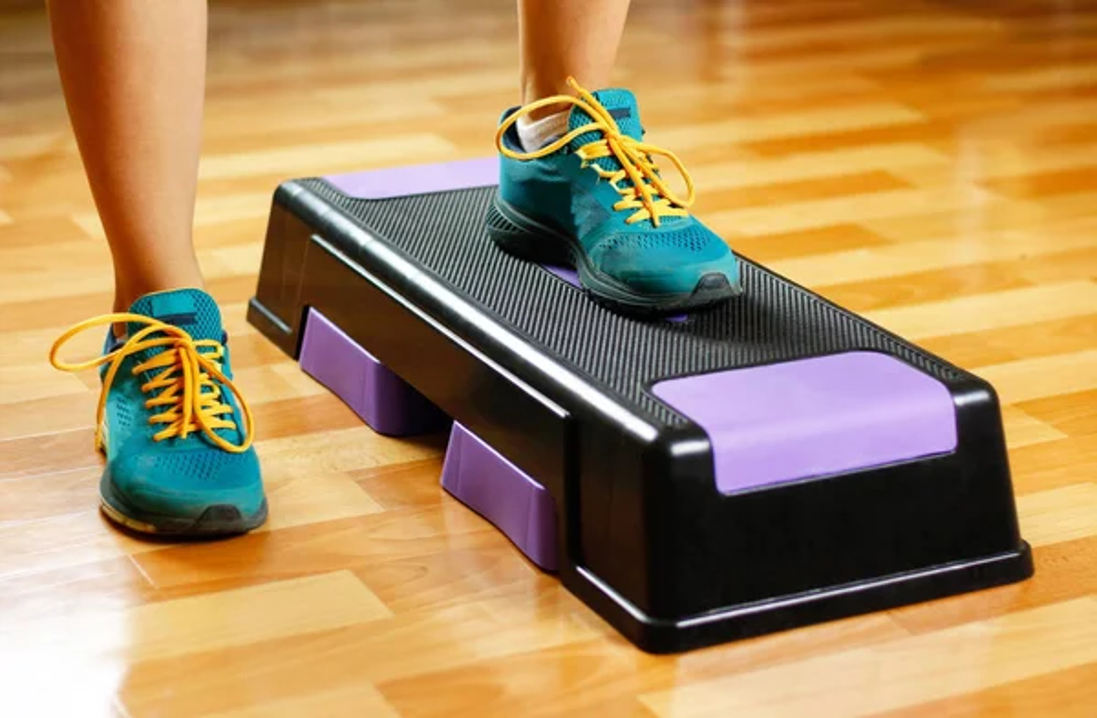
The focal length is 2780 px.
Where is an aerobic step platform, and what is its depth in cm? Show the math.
Position in the image: (644, 417)
Edge pixels: (266, 263), (1028, 576)
Size in the image = sqrt((1028 - 266)^2 + (576 - 263)^2) = 824 px
True size ≈ 58.1 cm
Distance from the camera = focal length * true size / size in the image = 2780 * 58.1 / 824 = 196.0 cm
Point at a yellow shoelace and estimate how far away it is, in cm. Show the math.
Position in the image: (170, 380)
Edge pixels: (72, 327), (253, 430)
Size in the image = sqrt((253 - 72)^2 + (430 - 327)^2) = 208 px
True size ≈ 15.3 cm
Distance from the camera = focal length * true size / size in the image = 2780 * 15.3 / 208 = 204.5 cm
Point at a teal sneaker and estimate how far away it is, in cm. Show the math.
Position in the image: (607, 211)
Edge pixels: (501, 119), (717, 302)
Size in the image = sqrt((717 - 501)^2 + (302 - 119)^2) = 283 px
True size ≈ 21.8 cm
Distance from the camera = focal length * true size / size in the image = 2780 * 21.8 / 283 = 214.1 cm
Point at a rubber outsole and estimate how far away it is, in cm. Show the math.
Position in the image: (591, 278)
Edge pixels: (487, 225), (726, 300)
Size in the image = sqrt((726 - 487)^2 + (300 - 225)^2) = 250 px
True size ≈ 19.8 cm
Distance from the camera = focal length * true size / size in the image = 2780 * 19.8 / 250 = 220.2 cm
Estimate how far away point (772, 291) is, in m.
2.16
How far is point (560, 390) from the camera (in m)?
1.97
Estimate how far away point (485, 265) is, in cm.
219.9
